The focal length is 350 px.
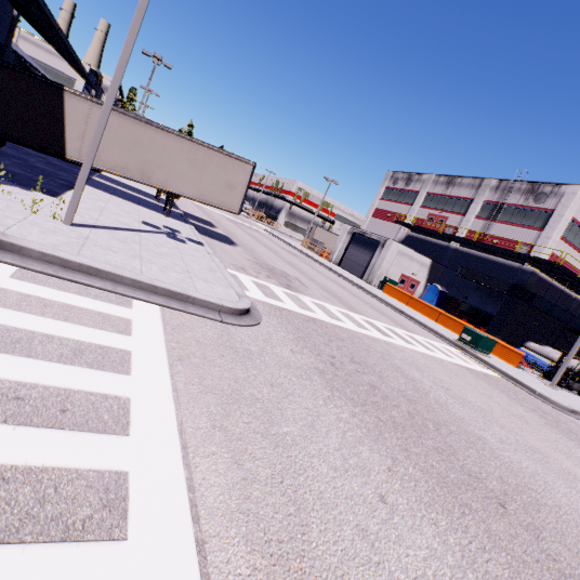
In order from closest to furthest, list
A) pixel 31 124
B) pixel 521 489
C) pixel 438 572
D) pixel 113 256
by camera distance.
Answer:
1. pixel 438 572
2. pixel 521 489
3. pixel 113 256
4. pixel 31 124

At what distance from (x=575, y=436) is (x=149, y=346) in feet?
47.8

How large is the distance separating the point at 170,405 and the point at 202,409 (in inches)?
16.6

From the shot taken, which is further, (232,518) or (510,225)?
(510,225)

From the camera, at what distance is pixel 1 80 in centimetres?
1262

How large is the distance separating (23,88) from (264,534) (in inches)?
690

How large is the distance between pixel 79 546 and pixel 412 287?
123 feet

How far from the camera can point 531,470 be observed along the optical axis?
7.65 m

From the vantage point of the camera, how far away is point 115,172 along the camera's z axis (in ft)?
50.0

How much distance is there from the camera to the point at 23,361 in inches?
146

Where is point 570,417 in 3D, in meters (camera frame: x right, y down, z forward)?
(12.15, 5.47, 15.85)

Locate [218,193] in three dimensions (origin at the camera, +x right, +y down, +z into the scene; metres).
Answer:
(-3.72, -5.00, 17.38)

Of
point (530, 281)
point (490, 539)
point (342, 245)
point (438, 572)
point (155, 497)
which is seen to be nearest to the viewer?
point (155, 497)

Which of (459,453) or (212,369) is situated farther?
(459,453)

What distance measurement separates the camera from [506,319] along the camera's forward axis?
31320mm

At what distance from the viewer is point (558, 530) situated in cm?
572

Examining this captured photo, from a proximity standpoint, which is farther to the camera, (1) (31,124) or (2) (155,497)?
(1) (31,124)

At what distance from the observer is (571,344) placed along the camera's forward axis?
37.6 meters

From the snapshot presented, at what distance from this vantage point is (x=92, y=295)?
5907 millimetres

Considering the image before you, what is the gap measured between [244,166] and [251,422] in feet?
50.1

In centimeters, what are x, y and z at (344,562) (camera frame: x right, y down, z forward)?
(49, 246, 329)

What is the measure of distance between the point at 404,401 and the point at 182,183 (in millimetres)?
13926

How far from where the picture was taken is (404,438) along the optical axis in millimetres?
6260
